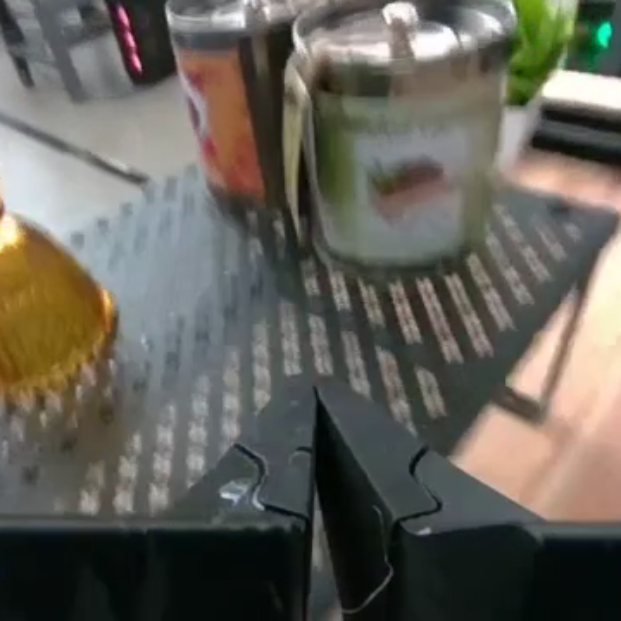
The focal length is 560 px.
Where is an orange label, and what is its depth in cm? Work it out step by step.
Pixel: (213, 80)
Edge pixels: (206, 52), (233, 193)
Apparent span = √((233 - 206)² + (193 - 52)²) = 144 px
True span ≈ 6.2 cm
Distance from the camera = focal length × true span / apparent span = 560 × 6.2 / 144 = 24.1 cm
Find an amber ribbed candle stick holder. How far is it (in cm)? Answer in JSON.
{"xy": [25, 307], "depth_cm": 21.5}
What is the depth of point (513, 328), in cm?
22.6
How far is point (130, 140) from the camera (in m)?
2.113
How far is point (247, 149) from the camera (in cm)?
25.0
